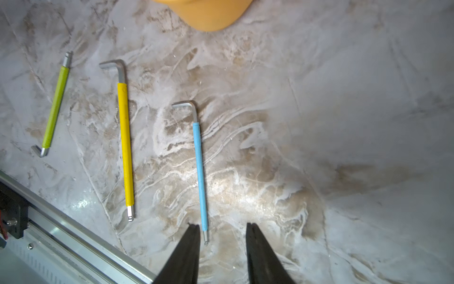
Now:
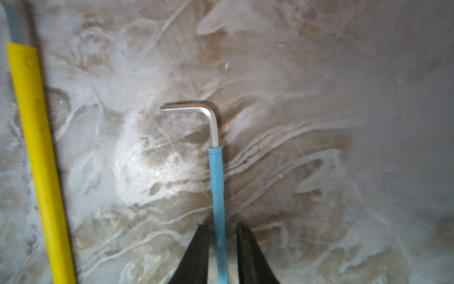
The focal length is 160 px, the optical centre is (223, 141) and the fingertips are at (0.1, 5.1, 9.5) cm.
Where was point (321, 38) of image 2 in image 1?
[244, 63]
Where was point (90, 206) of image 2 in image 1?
[142, 156]
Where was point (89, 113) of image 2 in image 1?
[143, 110]
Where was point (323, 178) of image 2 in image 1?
[255, 139]
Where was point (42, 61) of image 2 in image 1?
[127, 89]
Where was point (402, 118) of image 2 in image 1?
[296, 101]
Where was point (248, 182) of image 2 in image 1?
[214, 142]
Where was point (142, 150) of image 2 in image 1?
[164, 126]
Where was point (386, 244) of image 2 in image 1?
[302, 184]
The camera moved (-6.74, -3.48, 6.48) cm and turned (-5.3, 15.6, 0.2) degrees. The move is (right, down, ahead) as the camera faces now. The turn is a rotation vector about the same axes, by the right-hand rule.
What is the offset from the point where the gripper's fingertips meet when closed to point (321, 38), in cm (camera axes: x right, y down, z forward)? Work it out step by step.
In image 1: (244, 63)
Lens distortion: small
Corrected for the turn = (244, 63) rotated by (5.3, -15.6, -0.2) degrees = (200, 44)
Parallax in x = 200 - 321 = -121 px
Pixels from centre = 200 - 223 = -23 px
Depth = (focal length × move right - pixels from centre × move ahead) / parallax = (160 × (-6.74) - (-23) × 6.48) / (-121) = (-1078.4 - (-149.04)) / (-121) = -929.36 / (-121) = 7.7 cm
Right of the camera ≈ 4.7 cm
Down from the camera ≈ -4.6 cm
From the fingertips = (right, down, depth) - fingertips = (4.7, -4.6, 7.7) - (0.1, 5.1, 9.5) = (4.6, -9.7, -1.8) cm
Is that point where the fingertips would close? no
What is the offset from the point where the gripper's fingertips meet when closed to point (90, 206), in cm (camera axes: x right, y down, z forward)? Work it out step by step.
In image 1: (142, 156)
Lens distortion: small
Corrected for the turn = (142, 156) rotated by (5.3, -15.6, -0.2) degrees = (77, 143)
Parallax in y = 143 - 206 = -63 px
Pixels from centre = 143 - 141 = 2 px
Depth = (focal length × move down - pixels from centre × move ahead) / parallax = (160 × (-3.48) - 2 × 6.48) / (-63) = (-556.8 - 12.96) / (-63) = -569.76 / (-63) = 9.0 cm
Right of the camera ≈ -7.6 cm
Down from the camera ≈ 3.5 cm
From the fingertips = (right, down, depth) - fingertips = (-7.6, 3.5, 9.0) - (0.1, 5.1, 9.5) = (-7.7, -1.6, -0.5) cm
Is that point where the fingertips would close? no
